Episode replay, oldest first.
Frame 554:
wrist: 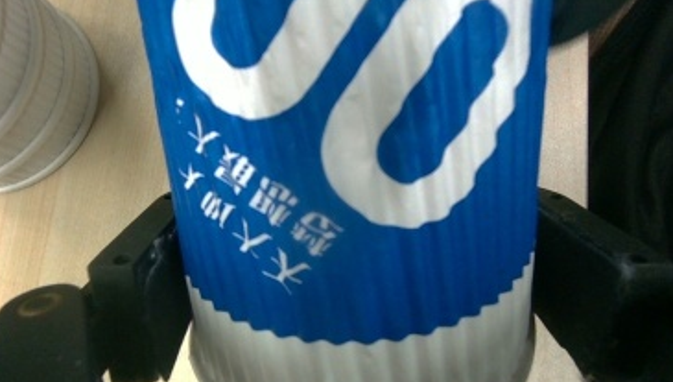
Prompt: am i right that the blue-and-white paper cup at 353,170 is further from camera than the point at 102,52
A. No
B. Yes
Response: A.

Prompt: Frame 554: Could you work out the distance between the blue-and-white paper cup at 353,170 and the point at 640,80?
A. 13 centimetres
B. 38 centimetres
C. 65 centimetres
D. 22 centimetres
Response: D.

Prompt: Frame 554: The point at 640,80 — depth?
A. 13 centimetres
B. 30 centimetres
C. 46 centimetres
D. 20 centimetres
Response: D.

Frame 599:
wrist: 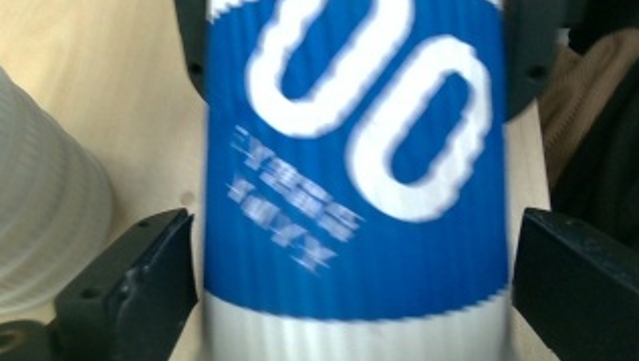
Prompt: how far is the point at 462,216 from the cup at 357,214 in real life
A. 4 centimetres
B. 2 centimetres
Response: B.

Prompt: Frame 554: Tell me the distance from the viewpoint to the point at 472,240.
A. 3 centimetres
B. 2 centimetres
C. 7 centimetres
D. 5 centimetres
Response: D.

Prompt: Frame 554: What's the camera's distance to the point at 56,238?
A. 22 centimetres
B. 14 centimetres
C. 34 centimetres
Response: B.

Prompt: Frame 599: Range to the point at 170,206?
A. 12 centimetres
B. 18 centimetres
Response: B.

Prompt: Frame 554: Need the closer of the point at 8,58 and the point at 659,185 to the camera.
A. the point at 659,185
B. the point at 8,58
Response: B.

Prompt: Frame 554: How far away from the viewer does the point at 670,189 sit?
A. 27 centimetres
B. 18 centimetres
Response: B.

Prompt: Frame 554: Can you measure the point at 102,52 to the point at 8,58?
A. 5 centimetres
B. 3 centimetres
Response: A.

